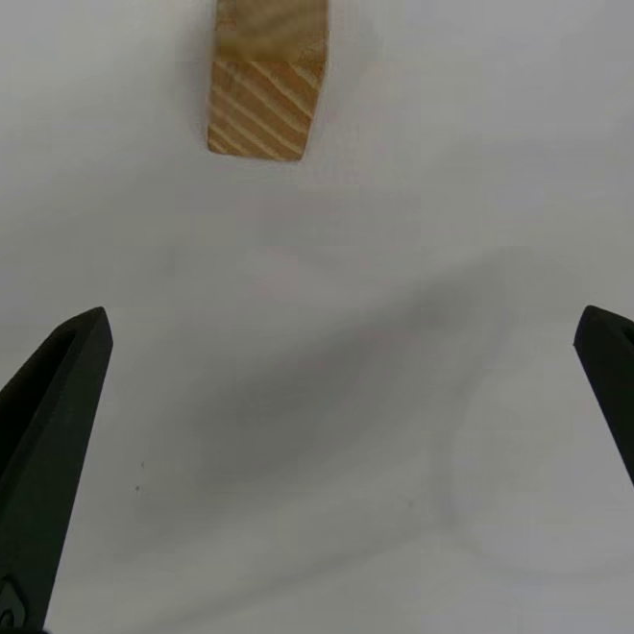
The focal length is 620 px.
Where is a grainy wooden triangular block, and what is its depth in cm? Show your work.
Pixel: (270, 56)
Endpoints: (212, 73), (321, 82)
Size in the image = √((321 - 212)² + (82 - 73)²) = 109 px
Physical size ≈ 2.4 cm
Distance from the camera = focal length × physical size / size in the image = 620 × 2.4 / 109 = 13.7 cm
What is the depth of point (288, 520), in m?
0.217
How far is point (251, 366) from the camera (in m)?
0.191
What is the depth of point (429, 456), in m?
0.211
